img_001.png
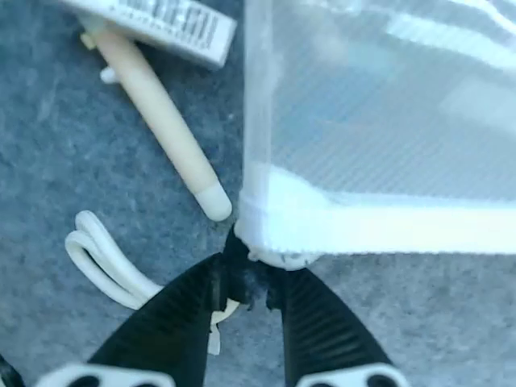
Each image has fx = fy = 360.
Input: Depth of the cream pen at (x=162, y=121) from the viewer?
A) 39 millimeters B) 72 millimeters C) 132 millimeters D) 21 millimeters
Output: C
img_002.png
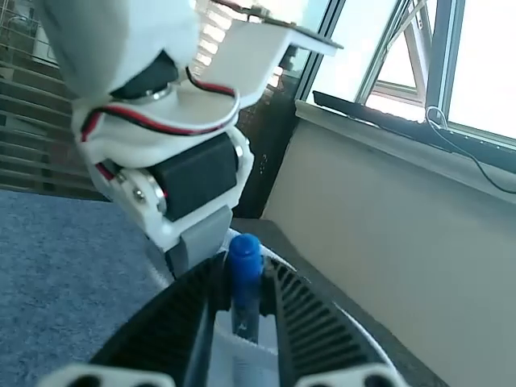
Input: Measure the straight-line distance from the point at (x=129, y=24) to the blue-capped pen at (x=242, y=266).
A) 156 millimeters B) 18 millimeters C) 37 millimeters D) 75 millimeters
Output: D
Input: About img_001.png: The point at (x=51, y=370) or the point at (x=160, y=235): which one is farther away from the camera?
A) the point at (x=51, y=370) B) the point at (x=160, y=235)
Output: A
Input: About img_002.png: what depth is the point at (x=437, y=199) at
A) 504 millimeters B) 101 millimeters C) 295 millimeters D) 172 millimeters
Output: A
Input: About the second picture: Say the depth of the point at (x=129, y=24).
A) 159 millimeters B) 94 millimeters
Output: B
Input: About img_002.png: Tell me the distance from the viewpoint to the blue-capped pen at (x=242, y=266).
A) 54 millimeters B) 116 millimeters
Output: B
